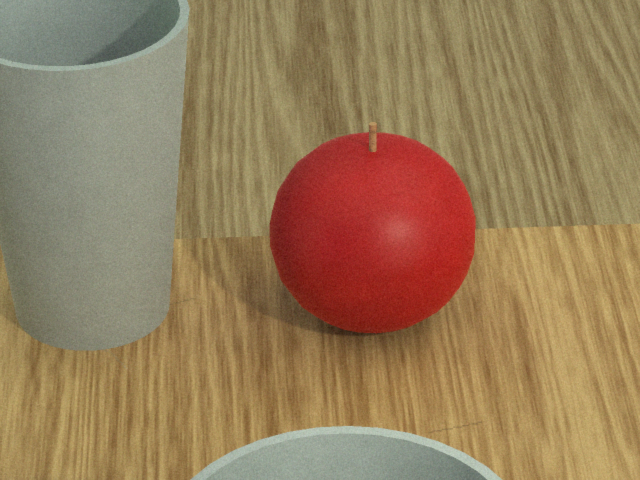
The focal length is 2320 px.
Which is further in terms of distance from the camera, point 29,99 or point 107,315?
point 107,315

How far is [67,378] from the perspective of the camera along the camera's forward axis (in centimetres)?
77.3

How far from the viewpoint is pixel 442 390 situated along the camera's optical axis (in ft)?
2.511

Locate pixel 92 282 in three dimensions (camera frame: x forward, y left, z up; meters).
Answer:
(0.768, 0.075, -0.014)

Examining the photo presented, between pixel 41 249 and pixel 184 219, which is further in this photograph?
pixel 184 219

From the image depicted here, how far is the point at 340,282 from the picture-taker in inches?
29.88

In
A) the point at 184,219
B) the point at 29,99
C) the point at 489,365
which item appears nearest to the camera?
the point at 29,99

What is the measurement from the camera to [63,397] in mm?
764

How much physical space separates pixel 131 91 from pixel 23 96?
34mm

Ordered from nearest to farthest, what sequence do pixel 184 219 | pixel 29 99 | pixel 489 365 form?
pixel 29 99
pixel 489 365
pixel 184 219

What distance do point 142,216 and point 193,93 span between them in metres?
1.849

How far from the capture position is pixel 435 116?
2.552 metres

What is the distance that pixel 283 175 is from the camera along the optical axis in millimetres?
2450

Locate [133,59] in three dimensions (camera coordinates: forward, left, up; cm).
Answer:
(72.1, 5.8, 5.6)

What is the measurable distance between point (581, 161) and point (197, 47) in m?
0.497

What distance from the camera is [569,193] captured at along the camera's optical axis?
7.921 feet

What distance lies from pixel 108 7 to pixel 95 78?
0.228 feet

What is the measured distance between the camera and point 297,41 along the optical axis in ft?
8.867

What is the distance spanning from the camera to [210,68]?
264.9cm

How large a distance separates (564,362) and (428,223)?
0.069 meters

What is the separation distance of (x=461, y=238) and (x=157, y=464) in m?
0.126

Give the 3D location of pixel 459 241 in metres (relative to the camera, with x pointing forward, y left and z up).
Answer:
(0.768, -0.046, -0.001)
